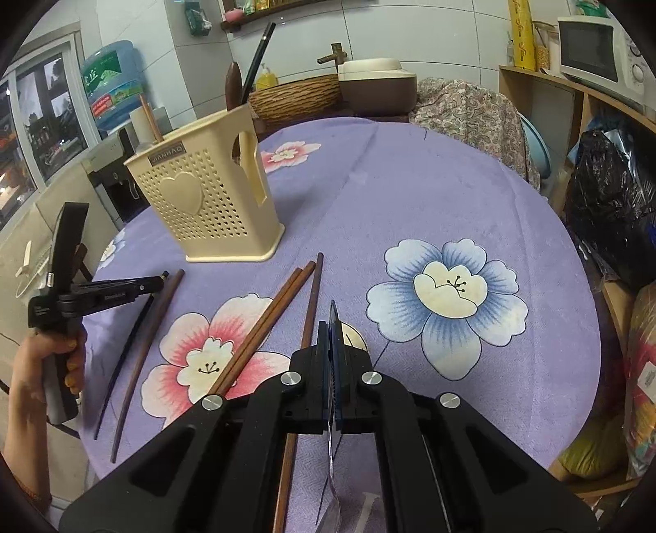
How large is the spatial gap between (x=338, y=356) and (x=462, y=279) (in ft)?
0.519

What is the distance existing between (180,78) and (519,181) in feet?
3.738

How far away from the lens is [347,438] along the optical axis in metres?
0.133

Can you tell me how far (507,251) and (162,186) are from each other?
1.166 feet

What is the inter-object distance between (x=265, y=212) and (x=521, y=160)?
83.0 cm

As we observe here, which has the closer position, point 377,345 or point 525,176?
point 377,345

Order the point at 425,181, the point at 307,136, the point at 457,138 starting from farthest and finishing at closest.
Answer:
the point at 457,138, the point at 307,136, the point at 425,181

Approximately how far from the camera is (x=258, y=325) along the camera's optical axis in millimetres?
202

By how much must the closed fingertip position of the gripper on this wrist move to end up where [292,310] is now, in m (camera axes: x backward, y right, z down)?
(-0.084, -0.032, 0.003)

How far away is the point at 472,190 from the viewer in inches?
11.41

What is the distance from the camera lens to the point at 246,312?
0.221 metres

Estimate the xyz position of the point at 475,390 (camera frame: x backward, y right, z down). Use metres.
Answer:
(-0.135, 0.100, 0.085)

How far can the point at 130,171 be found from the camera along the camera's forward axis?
19.6 cm

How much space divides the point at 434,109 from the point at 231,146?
69.6cm

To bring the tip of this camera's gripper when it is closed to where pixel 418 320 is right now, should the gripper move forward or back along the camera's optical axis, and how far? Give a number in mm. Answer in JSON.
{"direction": "forward", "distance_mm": 55}

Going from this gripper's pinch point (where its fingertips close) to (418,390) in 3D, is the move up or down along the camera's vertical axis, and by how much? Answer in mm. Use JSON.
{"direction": "down", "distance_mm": 47}

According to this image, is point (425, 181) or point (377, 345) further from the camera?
point (425, 181)

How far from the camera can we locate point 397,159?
380mm

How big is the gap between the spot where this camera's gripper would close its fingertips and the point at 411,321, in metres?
0.085

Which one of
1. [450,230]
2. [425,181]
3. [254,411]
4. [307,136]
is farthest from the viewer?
[307,136]

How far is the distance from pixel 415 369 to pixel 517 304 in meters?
0.108

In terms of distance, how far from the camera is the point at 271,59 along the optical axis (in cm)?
90.0

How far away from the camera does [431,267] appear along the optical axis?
8.56 inches

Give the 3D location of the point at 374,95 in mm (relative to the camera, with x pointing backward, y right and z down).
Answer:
(-591, 132, -483)

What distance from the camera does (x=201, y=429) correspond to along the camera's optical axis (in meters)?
0.052

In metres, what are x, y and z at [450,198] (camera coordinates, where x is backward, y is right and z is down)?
(-0.285, 0.154, -0.085)

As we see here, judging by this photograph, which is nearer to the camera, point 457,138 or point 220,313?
point 220,313
